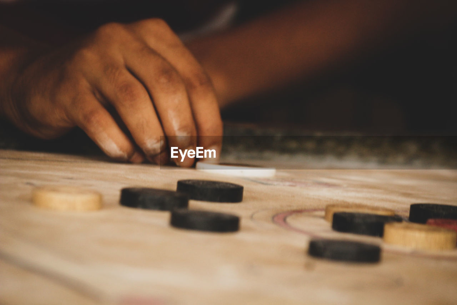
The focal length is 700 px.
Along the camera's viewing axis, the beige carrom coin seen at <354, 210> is 32 cm out.
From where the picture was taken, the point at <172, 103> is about 47 cm away.
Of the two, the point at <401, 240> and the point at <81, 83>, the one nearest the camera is the point at <401, 240>.
